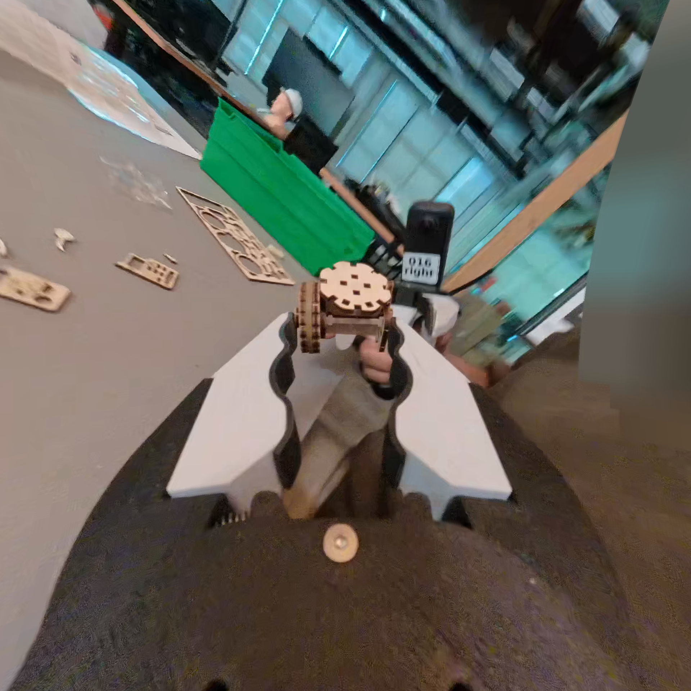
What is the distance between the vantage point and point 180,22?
71.28 inches

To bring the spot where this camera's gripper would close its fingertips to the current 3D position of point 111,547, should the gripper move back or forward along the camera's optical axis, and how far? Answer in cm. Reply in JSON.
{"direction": "back", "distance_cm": 10.0}

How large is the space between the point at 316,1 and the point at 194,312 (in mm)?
7305

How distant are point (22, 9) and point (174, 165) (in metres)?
0.327

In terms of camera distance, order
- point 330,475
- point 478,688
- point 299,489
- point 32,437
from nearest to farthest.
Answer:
point 478,688 → point 32,437 → point 299,489 → point 330,475

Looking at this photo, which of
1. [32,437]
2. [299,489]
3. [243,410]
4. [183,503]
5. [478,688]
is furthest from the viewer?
[299,489]

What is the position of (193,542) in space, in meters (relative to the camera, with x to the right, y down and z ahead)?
(-0.027, 0.035, 0.051)

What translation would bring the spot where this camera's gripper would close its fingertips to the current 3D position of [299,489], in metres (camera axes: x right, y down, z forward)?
(-0.031, 0.111, 0.043)

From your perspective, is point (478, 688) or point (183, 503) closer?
point (478, 688)

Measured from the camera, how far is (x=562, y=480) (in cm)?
6.4

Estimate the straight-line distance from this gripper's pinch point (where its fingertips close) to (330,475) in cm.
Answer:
13.6

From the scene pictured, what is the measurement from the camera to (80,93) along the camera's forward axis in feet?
1.201

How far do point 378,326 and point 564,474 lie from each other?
0.520ft

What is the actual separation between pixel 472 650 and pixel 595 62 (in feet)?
14.879

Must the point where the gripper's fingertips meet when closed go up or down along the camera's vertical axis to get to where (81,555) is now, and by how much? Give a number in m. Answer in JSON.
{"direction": "down", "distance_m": 0.052}

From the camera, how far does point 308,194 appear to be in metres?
0.443

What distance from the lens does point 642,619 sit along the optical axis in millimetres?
121

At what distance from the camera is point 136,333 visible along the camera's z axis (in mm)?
184

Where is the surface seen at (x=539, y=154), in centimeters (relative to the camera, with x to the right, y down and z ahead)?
(270.1, -266.1, 404.0)

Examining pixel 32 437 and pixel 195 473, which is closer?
pixel 195 473

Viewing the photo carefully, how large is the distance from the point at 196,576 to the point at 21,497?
0.112 metres

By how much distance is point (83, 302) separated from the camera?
0.573 feet

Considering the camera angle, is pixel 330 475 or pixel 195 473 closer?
pixel 195 473

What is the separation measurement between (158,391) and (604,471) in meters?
0.265

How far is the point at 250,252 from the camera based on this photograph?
1.255ft

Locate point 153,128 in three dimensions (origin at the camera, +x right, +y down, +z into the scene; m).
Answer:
(-0.304, -0.344, 0.459)

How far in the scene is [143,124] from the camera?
438 millimetres
